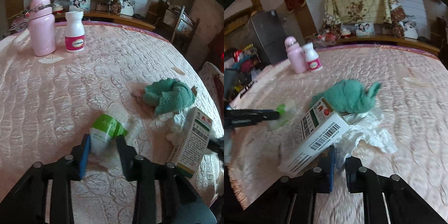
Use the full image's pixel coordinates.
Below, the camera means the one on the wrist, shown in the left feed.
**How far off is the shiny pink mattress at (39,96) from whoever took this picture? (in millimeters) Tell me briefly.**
Its depth is about 149mm.

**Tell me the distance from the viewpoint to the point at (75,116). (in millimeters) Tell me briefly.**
I'd say 147mm.

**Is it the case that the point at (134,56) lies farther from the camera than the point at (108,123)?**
yes

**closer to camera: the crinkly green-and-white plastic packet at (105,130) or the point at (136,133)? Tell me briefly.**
The crinkly green-and-white plastic packet at (105,130) is in front.

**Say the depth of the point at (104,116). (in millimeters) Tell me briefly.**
132mm from the camera.

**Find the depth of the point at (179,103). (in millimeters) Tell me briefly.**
Depth: 156mm.

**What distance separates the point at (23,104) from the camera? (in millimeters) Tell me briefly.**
The camera is 135mm from the point at (23,104).

